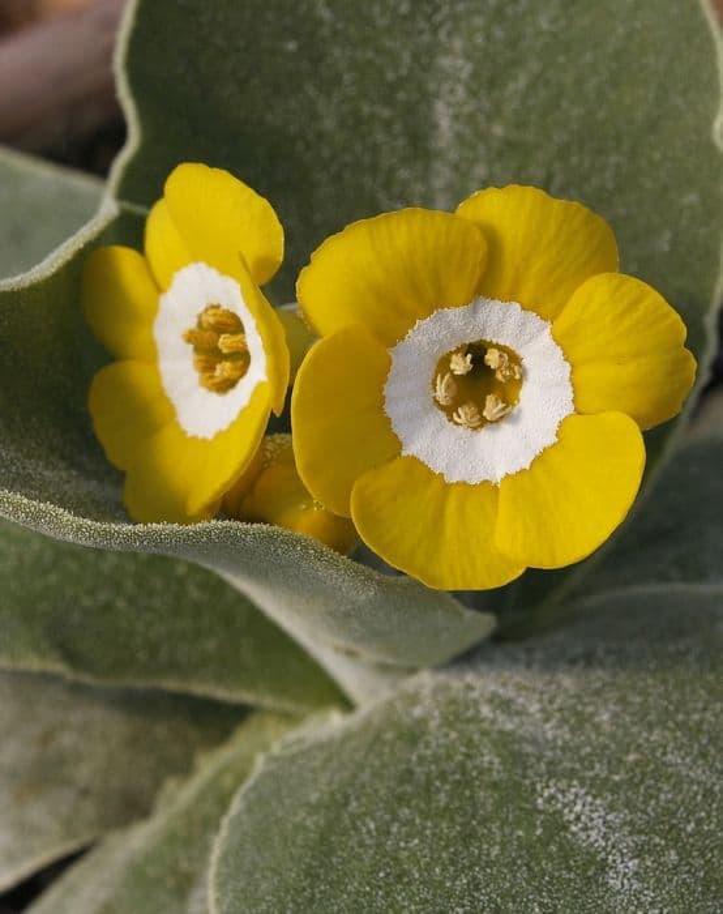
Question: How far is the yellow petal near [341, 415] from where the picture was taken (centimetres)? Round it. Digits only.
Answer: 12

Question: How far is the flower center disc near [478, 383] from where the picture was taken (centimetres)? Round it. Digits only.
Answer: 13

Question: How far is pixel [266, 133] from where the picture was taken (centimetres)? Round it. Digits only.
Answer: 16

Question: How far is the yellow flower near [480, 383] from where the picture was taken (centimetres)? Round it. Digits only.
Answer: 13

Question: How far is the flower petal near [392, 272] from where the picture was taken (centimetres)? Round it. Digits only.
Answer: 12

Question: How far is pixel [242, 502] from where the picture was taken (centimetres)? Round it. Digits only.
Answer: 13

